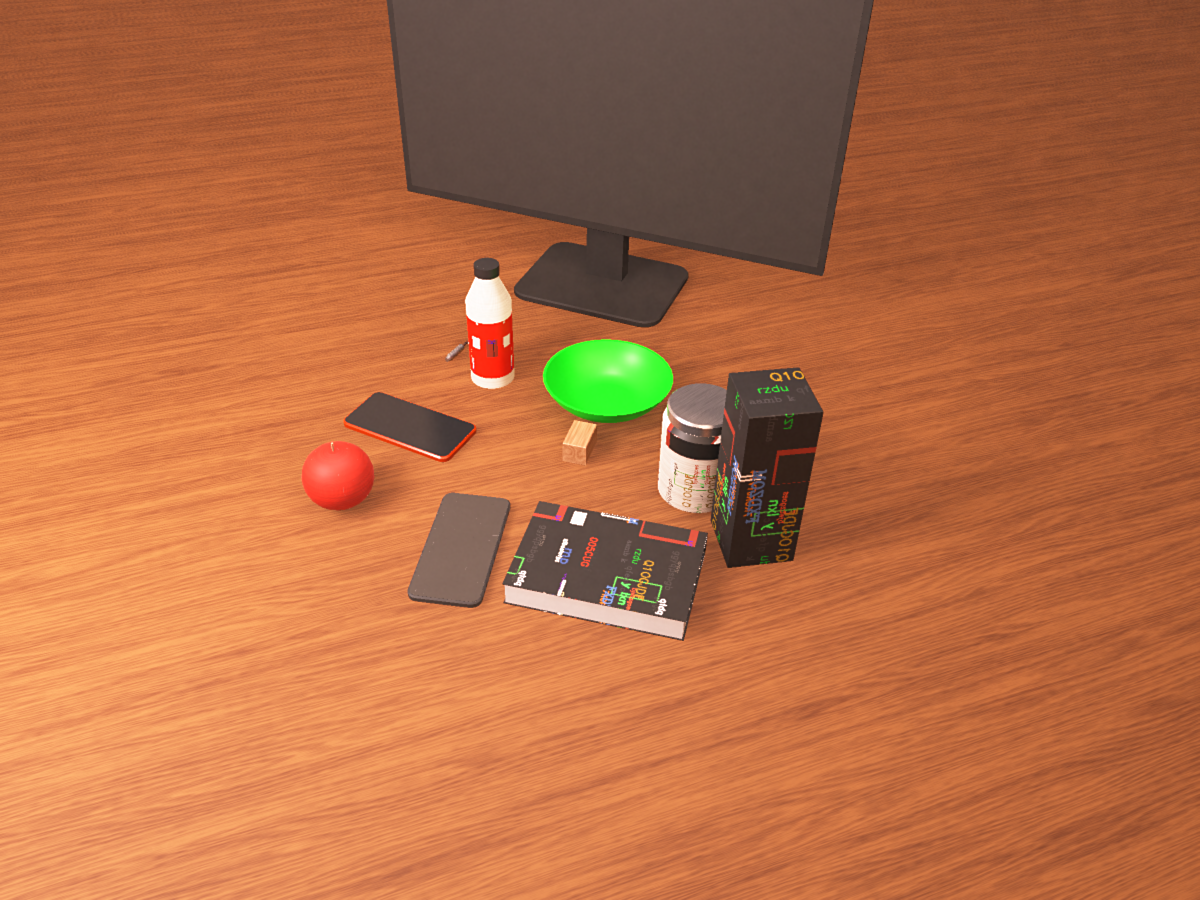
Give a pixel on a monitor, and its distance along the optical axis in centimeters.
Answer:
(634, 130), 129.4 centimeters

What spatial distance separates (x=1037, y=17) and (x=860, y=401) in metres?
1.757

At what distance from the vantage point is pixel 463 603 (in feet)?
3.220

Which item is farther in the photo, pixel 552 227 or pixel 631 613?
pixel 552 227

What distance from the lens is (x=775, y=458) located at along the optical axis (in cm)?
94.6

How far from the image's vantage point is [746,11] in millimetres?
1155

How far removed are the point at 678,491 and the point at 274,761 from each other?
0.476m

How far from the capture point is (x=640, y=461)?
116.1 centimetres

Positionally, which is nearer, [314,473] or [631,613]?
[631,613]

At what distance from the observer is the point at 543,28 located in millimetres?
1258

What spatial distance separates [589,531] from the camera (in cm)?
103.1

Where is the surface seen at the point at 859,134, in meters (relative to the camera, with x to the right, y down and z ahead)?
(0.489, -0.595, 1.905)

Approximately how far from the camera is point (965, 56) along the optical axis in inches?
88.79

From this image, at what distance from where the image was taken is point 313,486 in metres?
1.048

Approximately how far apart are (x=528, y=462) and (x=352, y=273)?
0.502 metres

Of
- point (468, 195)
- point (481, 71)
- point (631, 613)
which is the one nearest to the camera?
point (631, 613)

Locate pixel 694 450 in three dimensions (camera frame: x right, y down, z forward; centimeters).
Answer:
(9.7, 0.1, 103.4)

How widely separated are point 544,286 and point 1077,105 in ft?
4.238

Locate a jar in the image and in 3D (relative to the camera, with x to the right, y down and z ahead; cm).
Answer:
(691, 446), at (9.3, -0.4, 103.2)
